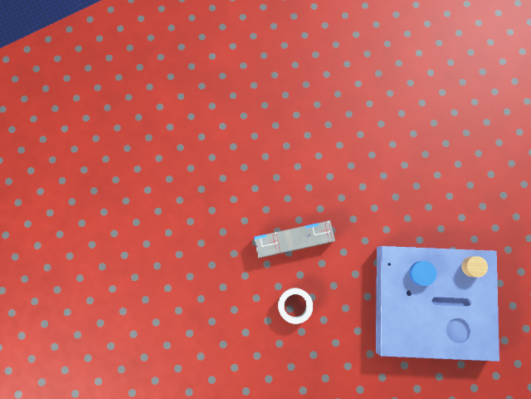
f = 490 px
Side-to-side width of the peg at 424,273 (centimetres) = 3.3
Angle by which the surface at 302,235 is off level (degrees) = 0
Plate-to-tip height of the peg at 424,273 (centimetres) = 1.2
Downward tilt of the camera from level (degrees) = 82
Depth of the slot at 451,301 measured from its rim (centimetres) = 0.8
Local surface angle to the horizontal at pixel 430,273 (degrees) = 0
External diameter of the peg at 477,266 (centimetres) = 2.7
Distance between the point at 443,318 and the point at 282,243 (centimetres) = 23.7
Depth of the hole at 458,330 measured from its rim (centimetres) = 0.4
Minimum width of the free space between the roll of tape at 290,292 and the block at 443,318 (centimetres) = 9.0
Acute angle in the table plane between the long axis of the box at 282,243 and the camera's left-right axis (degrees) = 12
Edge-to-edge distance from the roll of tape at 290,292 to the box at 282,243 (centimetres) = 5.1
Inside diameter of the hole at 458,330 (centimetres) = 3.2
